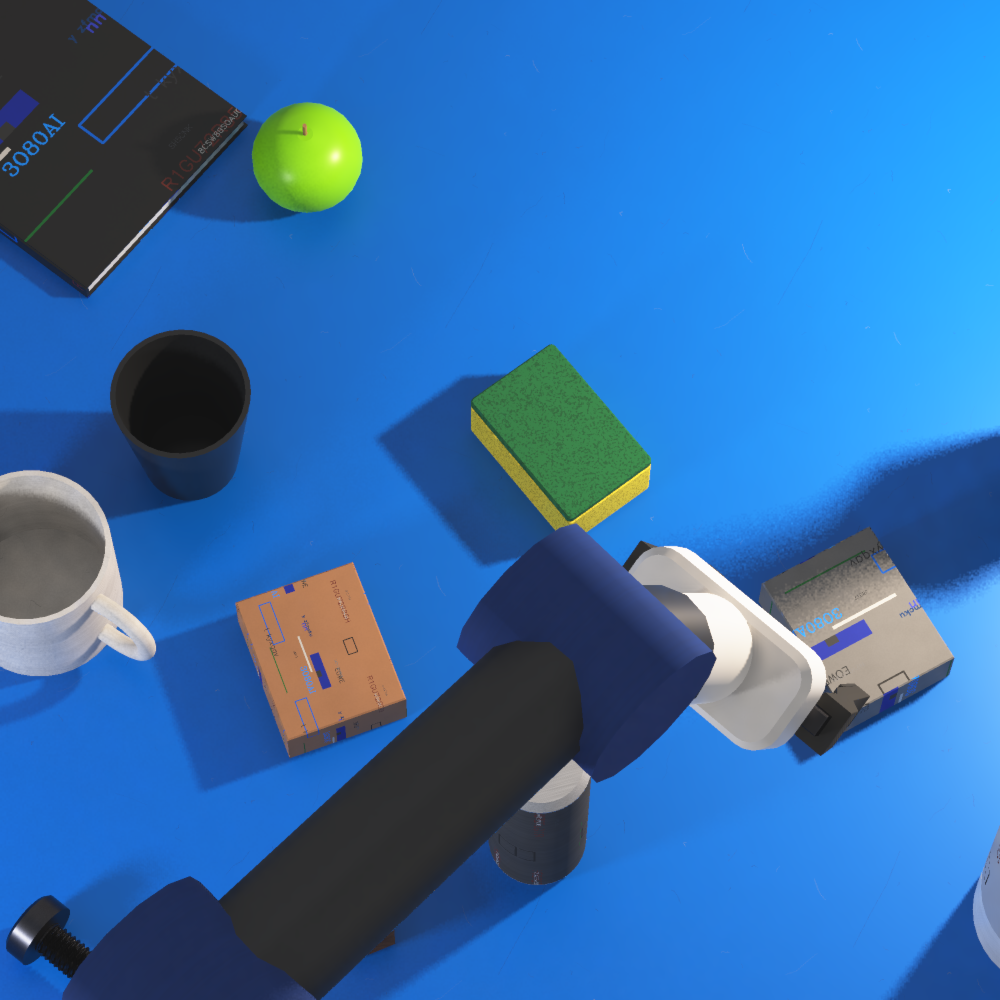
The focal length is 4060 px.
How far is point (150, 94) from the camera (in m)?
2.374
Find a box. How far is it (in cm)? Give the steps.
Pixel: (321, 659)
Edges: (293, 583), (350, 736)
Size in pixels = √((350 - 293)² + (736 - 583)²) = 163 px
Actual size ≈ 9.1 cm
Distance from the camera = focal length × actual size / size in pixels = 4060 × 9.1 / 163 = 226.7 cm
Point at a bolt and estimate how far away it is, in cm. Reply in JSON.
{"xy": [46, 937], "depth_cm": 216.5}
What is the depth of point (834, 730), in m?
1.779
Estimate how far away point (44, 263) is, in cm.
234.1
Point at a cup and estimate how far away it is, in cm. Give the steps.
Pixel: (183, 410)
Edges: (110, 399), (244, 426)
Size in pixels = √((244 - 110)² + (426 - 399)²) = 137 px
Actual size ≈ 7.6 cm
Distance from the camera = focal length × actual size / size in pixels = 4060 × 7.6 / 137 = 225.2 cm
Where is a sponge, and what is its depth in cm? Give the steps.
Pixel: (560, 442)
Edges: (504, 376), (616, 510)
Size in pixels = √((616 - 504)² + (510 - 376)²) = 175 px
Actual size ≈ 9.8 cm
Distance from the camera = focal length × actual size / size in pixels = 4060 × 9.8 / 175 = 227.4 cm
